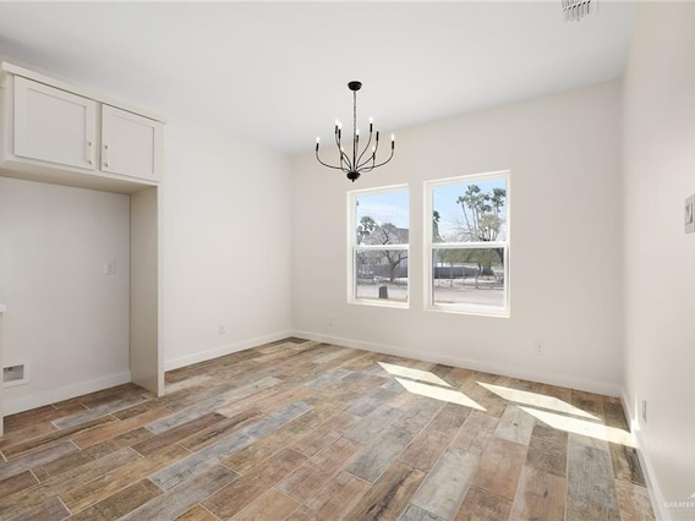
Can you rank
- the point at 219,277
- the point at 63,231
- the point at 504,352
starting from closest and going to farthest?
the point at 63,231 < the point at 504,352 < the point at 219,277

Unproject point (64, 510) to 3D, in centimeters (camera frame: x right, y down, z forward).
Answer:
(-140, 123, 174)

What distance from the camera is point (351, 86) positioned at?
3.18 meters

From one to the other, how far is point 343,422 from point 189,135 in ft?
11.3

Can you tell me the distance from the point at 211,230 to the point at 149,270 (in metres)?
1.16

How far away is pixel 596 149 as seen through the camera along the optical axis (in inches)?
128

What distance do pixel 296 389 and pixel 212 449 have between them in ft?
3.63

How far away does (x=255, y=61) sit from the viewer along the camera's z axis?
2840mm

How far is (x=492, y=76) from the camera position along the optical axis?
122 inches

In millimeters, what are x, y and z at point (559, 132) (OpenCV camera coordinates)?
(2004, -1211, 3420)

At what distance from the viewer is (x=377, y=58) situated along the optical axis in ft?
9.14

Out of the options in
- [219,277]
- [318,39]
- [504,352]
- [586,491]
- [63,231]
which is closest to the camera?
[586,491]

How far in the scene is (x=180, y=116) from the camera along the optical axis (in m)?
3.95

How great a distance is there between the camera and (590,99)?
328cm

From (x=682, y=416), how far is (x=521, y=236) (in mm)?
2467

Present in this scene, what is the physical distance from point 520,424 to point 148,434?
268 centimetres

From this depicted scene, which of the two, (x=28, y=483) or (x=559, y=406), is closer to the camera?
(x=28, y=483)

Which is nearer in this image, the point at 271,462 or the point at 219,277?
the point at 271,462

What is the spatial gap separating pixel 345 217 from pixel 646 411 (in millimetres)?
3655

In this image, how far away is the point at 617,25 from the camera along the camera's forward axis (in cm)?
244

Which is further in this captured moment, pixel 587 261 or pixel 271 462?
pixel 587 261

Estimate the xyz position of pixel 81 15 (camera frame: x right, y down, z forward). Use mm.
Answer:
(-1723, -1587, 2291)

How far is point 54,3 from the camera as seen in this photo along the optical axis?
7.15 ft
